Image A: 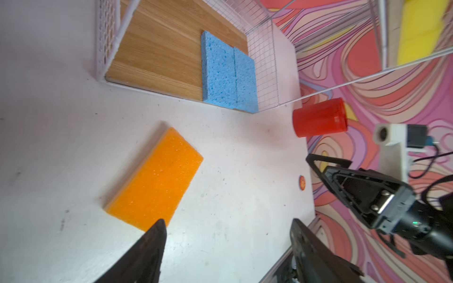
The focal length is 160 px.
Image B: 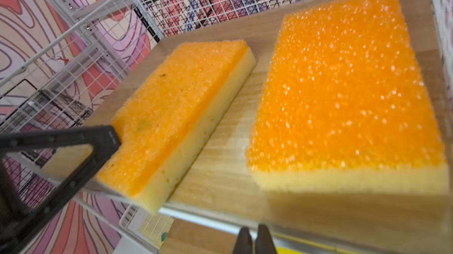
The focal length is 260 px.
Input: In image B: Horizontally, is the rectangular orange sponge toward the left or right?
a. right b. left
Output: a.
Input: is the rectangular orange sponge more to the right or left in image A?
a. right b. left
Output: b.
